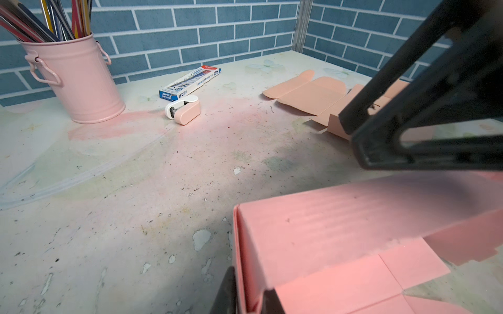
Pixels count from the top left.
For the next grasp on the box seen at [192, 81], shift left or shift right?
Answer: left
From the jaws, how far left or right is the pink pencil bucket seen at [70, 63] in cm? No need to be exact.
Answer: 26 left
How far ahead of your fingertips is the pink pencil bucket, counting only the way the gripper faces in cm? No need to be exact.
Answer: 25
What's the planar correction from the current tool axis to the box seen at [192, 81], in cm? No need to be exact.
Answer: 12 left, 8 up
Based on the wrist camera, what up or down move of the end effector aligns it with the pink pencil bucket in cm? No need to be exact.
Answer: 11 up
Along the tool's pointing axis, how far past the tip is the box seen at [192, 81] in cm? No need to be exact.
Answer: 42
